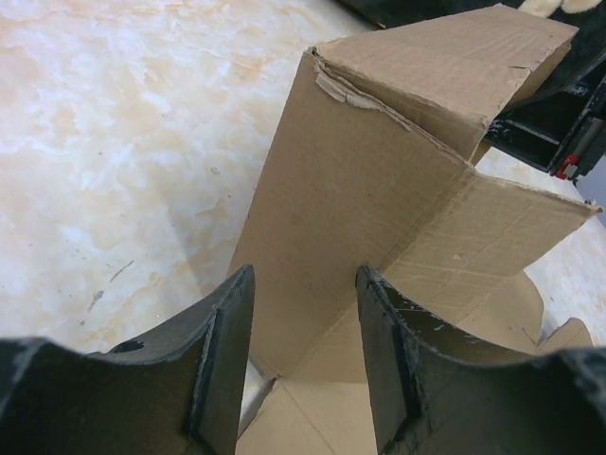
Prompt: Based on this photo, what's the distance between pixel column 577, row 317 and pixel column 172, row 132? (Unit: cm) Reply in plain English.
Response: Straight-line distance, pixel column 577, row 317 to pixel column 172, row 132: 51.1cm.

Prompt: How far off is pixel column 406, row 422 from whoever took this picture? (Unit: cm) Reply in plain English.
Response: Pixel column 406, row 422 has a depth from the camera of 7.8cm.

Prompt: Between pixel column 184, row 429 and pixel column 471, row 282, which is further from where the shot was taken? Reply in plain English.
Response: Of pixel column 471, row 282 and pixel column 184, row 429, the one sitting further away is pixel column 471, row 282.

